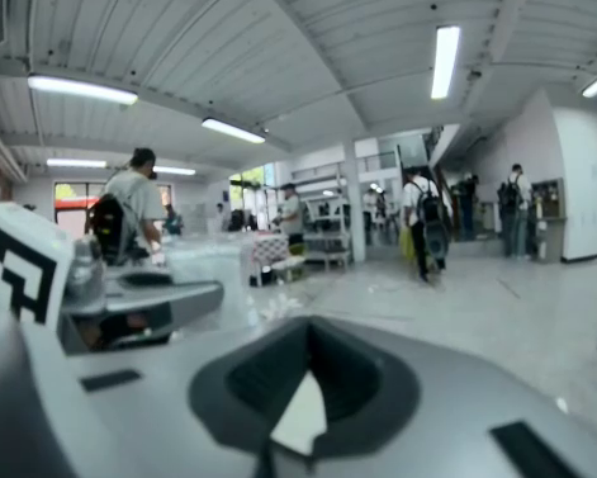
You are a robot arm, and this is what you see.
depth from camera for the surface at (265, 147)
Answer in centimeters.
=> 421.0
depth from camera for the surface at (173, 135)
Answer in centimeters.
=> 293.7
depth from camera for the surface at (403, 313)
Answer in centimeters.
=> 168.6
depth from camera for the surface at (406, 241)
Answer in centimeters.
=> 262.9
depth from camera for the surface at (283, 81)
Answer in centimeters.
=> 200.1
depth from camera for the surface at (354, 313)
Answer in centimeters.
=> 184.8
